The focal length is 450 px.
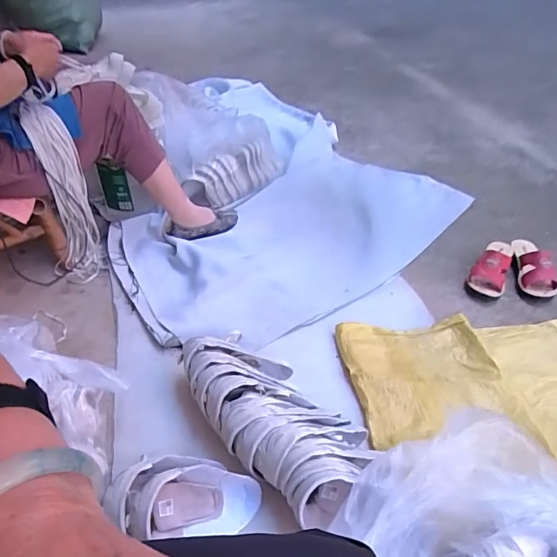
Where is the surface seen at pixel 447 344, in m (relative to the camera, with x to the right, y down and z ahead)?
(0.368, 0.160, 1.083)

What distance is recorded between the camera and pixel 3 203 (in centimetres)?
109.7

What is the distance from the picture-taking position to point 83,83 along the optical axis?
4.017 ft

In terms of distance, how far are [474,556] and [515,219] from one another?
1.205 metres

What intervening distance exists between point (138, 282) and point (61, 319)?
0.232m

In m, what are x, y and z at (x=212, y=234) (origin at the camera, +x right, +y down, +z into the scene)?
(-0.208, -0.123, 1.395)

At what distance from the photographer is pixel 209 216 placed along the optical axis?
1.395 meters

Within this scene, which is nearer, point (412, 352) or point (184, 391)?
point (184, 391)

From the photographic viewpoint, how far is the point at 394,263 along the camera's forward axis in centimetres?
134.0

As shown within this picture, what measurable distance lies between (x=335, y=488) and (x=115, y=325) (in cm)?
68.5

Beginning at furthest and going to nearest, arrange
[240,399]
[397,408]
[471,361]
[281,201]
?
[281,201] > [471,361] > [397,408] > [240,399]

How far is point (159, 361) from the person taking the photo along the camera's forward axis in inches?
40.75

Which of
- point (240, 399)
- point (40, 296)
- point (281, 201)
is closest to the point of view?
point (240, 399)

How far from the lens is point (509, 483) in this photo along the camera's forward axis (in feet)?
2.091

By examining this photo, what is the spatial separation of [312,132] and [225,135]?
1.014ft

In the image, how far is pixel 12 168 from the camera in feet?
3.495

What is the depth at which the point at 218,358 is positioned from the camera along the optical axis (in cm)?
86.5

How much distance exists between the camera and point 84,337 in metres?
1.085

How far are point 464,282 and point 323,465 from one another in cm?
77.3

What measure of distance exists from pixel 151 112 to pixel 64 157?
31.2 centimetres

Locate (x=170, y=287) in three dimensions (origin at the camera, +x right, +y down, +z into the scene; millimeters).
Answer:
(-300, 30, 1230)

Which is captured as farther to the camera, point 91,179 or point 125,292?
point 91,179

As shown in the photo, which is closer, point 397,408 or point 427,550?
point 427,550
